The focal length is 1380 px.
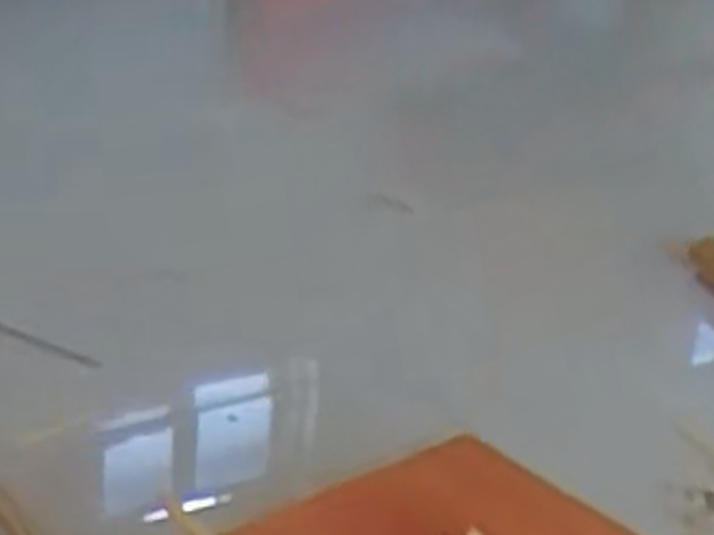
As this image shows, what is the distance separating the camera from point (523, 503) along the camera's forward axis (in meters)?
0.822

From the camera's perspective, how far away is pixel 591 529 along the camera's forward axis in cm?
81.4

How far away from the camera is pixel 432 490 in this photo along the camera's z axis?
81.5 centimetres

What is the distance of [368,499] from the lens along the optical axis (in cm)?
81.6

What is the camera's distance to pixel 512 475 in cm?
82.7

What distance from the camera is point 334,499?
2.685 ft

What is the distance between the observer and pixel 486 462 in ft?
2.730
